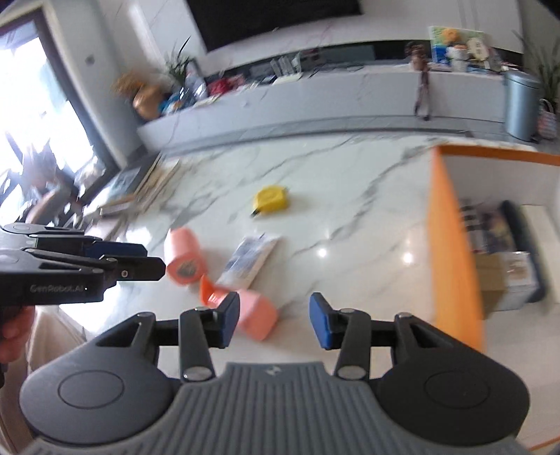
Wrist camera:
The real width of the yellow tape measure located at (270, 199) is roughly 6.0 centimeters.
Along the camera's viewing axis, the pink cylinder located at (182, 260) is 34.5 centimeters out.
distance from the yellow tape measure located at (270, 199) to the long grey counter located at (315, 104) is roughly 148.8 centimeters
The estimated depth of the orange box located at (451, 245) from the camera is 18.7 centimeters.
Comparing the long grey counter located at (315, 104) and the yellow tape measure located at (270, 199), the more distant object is the long grey counter.
